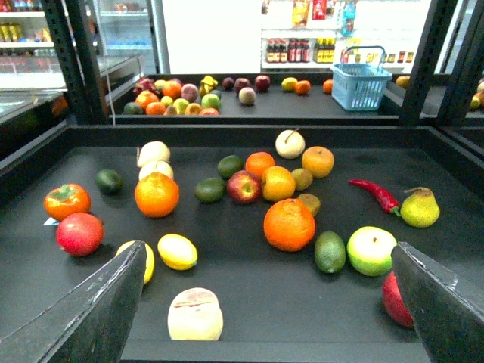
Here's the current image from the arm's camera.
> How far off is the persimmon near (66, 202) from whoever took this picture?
64.0 cm.
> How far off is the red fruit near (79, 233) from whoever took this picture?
55.8 cm.
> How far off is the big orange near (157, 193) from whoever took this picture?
66.5 cm.
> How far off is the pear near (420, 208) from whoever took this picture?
64.6 cm.
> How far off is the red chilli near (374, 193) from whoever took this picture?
76.1 cm.
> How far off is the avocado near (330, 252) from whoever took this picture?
53.8 cm.
